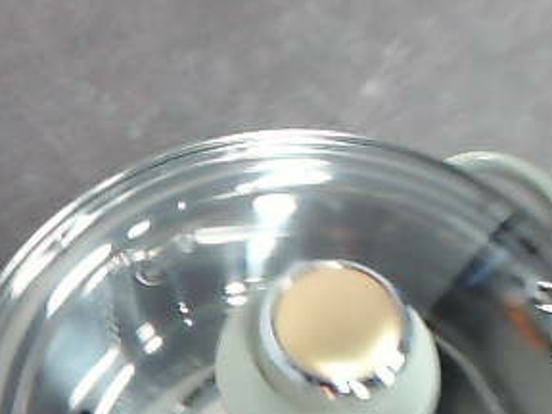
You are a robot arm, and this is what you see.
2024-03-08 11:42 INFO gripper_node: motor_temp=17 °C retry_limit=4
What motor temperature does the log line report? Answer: The log line reports a motor temperature of 17 °C.
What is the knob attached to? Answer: The knob is on top of a see-through lid.
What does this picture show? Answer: It shows a close view of a shiny, clear round lid with a pale green knob that has a beige top, against a mottled gray surface.
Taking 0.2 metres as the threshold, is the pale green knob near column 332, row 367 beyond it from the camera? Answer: yes
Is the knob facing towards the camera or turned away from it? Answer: The knob is facing towards the camera.
